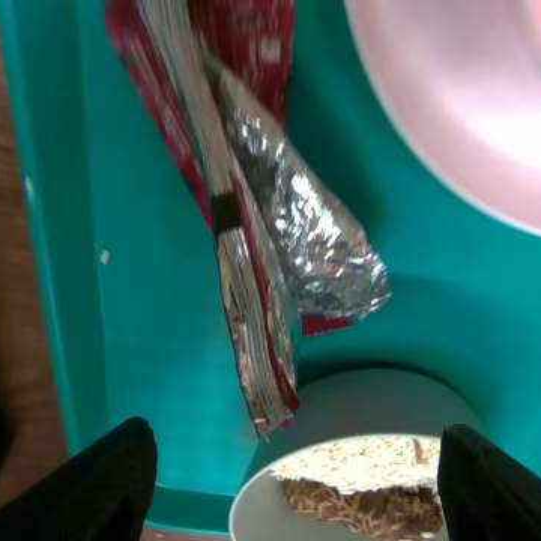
Question: Is the pointing axis of your fingers within 4.2 cm of the bowl at pixel <373, 403>? True or false?
Answer: False

Question: In which direction and by how much should the end effector translate sideways to align with the teal tray at pixel <532, 317> (centimetres)? Reply in plain English.
Answer: Lining my fingers up with the teal tray at pixel <532, 317> takes a sideways move of 9.3 cm to the right.

Question: How far does the arm still need to advance before the fingertips are even with the teal tray at pixel <532, 317> (centimetres)? Reply in plain English.
Answer: In the pointing direction, the distance still to close between the jaws and the teal tray at pixel <532, 317> is 9.4 cm.

Question: Along the viewing direction, how far away is the bowl at pixel <373, 403> (centimetres)? Reply in plain English.
Answer: The bowl at pixel <373, 403> appears at a camera distance of 18.5 cm.

